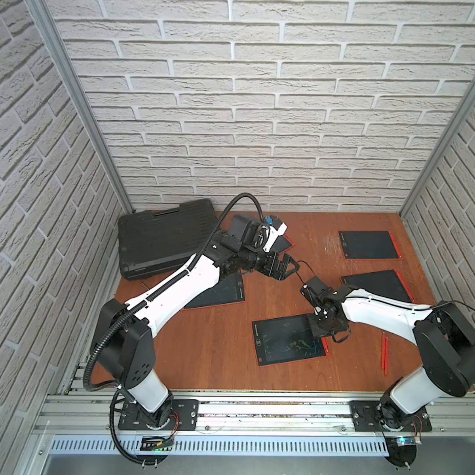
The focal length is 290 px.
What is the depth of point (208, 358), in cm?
84.9
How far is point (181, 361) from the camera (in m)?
0.85
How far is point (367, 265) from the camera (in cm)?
106.5
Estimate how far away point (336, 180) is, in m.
1.15
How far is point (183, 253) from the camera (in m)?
1.00
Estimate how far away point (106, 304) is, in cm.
46.1
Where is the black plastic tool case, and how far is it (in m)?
(158, 240), 1.064 m
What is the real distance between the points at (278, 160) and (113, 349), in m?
0.84
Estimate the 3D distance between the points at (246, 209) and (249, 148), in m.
0.30
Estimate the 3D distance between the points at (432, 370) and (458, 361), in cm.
4.3
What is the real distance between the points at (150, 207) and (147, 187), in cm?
10.4
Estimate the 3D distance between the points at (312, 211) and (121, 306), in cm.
95.7
